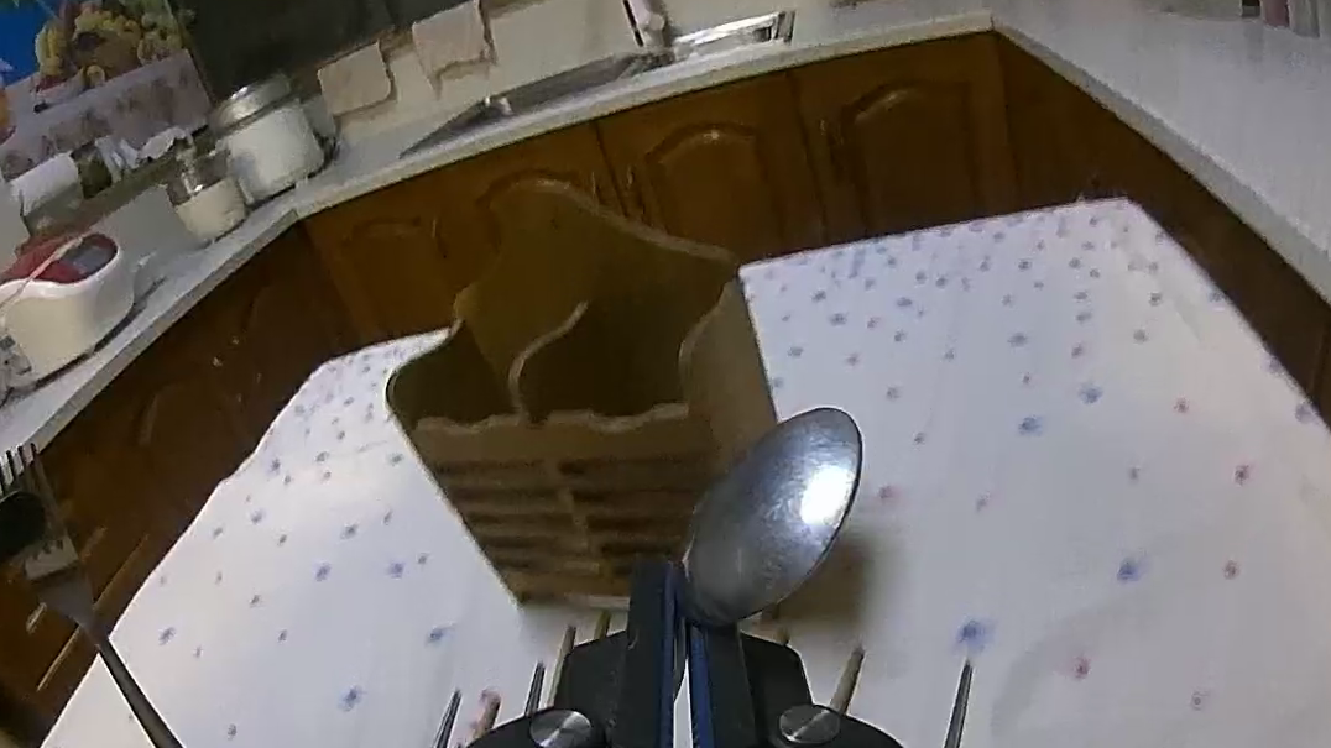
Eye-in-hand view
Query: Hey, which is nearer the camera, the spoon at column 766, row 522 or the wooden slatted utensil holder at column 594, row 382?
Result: spoon
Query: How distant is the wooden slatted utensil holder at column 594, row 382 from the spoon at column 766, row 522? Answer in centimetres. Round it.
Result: 21
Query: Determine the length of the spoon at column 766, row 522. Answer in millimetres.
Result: 35
